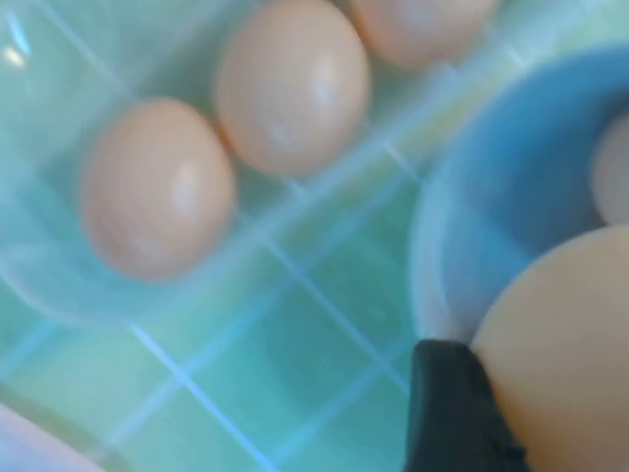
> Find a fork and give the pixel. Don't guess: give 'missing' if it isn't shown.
missing
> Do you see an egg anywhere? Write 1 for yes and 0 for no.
1
